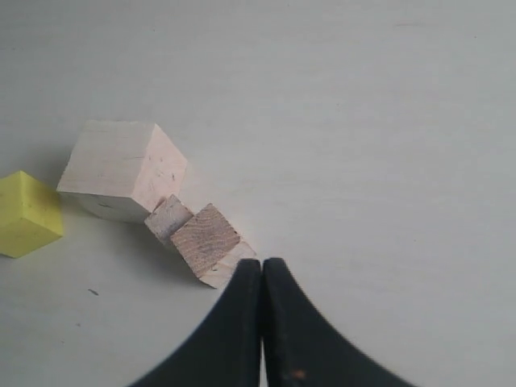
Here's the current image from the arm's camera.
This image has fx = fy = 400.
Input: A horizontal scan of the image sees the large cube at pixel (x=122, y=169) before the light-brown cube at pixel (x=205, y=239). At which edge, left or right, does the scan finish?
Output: right
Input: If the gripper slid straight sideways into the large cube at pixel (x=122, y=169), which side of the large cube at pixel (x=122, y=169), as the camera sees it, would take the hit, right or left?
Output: right
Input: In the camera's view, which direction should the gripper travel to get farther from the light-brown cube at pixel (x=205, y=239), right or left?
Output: right
